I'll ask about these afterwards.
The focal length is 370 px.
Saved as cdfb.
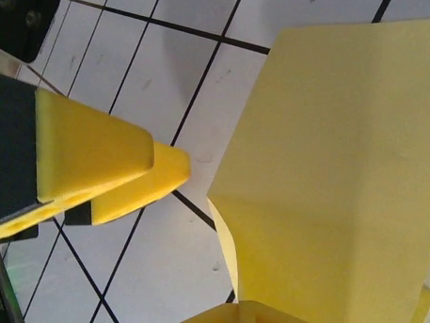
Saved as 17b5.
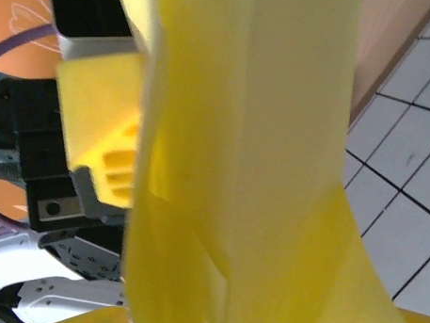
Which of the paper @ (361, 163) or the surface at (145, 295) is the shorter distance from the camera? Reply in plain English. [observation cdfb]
Between the paper @ (361, 163) and the surface at (145, 295), the one more in the foreground is the paper @ (361, 163).
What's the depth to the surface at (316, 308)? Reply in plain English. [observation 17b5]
The surface at (316, 308) is at a depth of 8.7cm.
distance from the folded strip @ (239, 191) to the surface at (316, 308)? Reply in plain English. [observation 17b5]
The surface at (316, 308) lies at a distance from the folded strip @ (239, 191) of about 3.5cm.
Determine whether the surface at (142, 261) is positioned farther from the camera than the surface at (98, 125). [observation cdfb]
Yes
